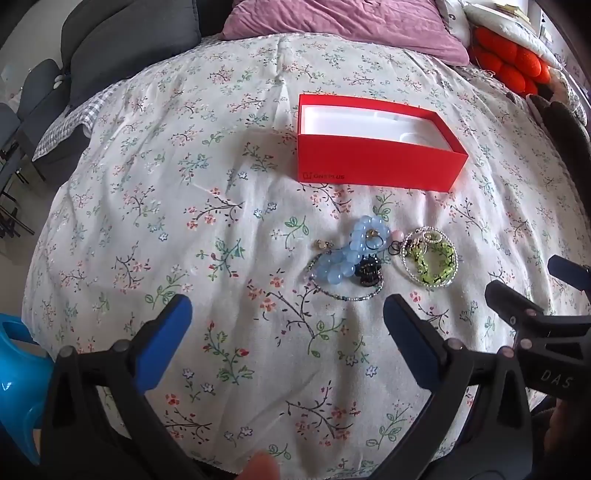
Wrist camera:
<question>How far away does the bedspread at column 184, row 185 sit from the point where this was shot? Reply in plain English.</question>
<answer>The bedspread at column 184, row 185 is at a depth of 23.1cm.</answer>
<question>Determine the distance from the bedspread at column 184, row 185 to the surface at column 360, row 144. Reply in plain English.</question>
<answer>The distance from the bedspread at column 184, row 185 to the surface at column 360, row 144 is 18.6cm.</answer>
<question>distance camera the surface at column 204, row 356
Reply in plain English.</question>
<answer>The image puts the surface at column 204, row 356 at a depth of 14.3cm.</answer>
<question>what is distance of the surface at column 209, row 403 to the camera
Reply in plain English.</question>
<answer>The z-distance from the camera to the surface at column 209, row 403 is 12.5cm.</answer>
